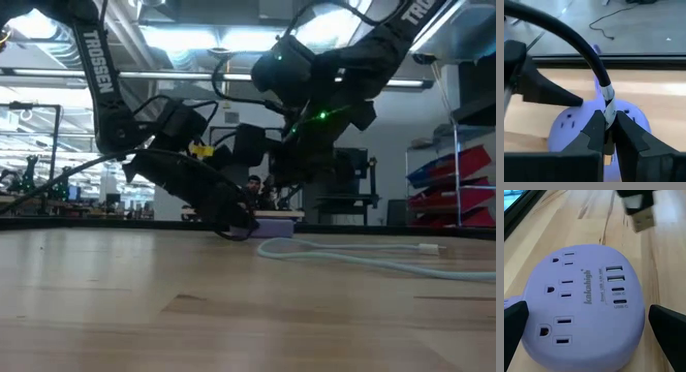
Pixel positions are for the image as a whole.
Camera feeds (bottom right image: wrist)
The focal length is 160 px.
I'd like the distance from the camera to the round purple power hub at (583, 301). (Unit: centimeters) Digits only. 11.9
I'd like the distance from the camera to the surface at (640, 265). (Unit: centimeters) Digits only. 17.9
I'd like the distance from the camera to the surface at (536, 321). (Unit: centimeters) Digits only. 10.9
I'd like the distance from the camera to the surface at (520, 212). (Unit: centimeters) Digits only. 27.4
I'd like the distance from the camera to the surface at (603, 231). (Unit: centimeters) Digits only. 22.7
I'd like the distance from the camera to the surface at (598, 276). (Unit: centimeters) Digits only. 13.1
